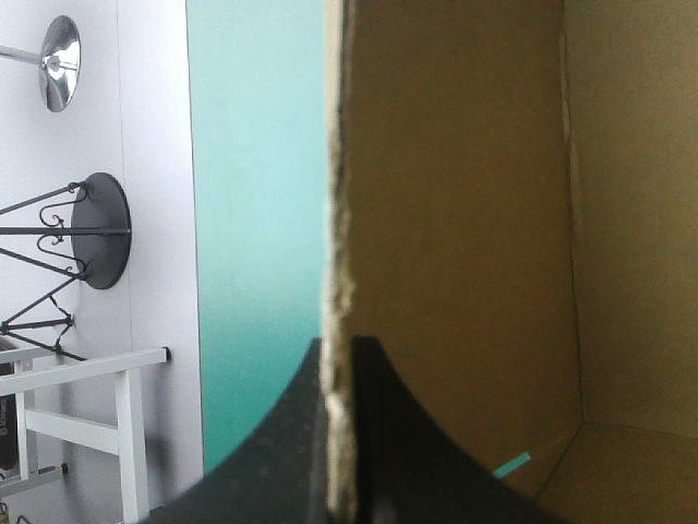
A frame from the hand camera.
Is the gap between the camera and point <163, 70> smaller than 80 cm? No
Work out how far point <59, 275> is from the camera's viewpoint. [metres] 2.306 m
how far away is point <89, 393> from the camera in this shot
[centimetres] 215.9 cm
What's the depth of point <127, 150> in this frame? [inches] 79.4 in
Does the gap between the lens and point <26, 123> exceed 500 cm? No
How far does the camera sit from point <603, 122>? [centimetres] 24.4 cm
